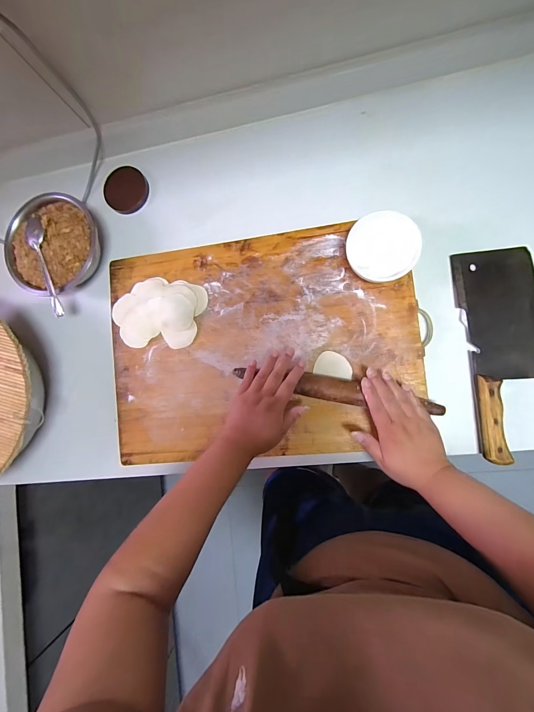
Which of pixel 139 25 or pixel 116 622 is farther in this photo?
pixel 139 25

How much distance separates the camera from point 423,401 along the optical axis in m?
0.449

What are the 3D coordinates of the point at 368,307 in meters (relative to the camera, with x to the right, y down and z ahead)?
(0.155, -0.074, 0.487)

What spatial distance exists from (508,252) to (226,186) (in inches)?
19.42

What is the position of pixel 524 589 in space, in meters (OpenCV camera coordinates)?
(0.241, 0.219, 0.300)

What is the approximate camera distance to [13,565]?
2.007 ft

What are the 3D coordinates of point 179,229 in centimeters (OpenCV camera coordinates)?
(-16.9, -24.5, 61.8)

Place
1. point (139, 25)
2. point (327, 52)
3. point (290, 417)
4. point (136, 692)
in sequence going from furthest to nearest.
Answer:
point (327, 52) > point (139, 25) > point (290, 417) > point (136, 692)

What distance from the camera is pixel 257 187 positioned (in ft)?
2.072

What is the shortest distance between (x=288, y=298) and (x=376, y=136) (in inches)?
13.76

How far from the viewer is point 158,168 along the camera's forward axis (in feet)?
1.891

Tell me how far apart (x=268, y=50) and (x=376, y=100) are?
20.1 cm

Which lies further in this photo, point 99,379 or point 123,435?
point 99,379

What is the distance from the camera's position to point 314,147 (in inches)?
23.67

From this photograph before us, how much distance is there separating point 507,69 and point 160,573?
82.6 cm

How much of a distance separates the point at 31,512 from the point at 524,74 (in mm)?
1210

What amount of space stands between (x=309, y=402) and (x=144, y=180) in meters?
0.491

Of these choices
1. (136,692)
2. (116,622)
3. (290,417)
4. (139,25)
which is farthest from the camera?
(139,25)

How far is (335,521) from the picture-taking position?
46.4 centimetres

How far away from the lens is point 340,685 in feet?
0.631

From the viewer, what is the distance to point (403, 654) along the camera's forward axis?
0.200 metres

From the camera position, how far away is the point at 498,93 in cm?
50.1

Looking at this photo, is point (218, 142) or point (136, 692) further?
point (218, 142)
